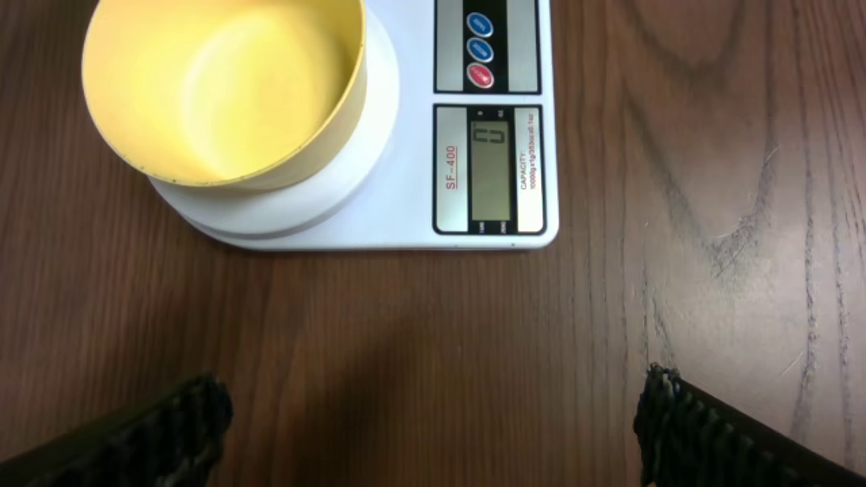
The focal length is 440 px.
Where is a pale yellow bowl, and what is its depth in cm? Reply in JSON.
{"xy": [226, 79], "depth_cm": 21.8}
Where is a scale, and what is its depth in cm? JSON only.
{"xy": [437, 181], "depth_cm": 21.8}
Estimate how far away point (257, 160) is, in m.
0.205
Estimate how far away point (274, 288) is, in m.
0.239
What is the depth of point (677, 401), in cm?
8.5
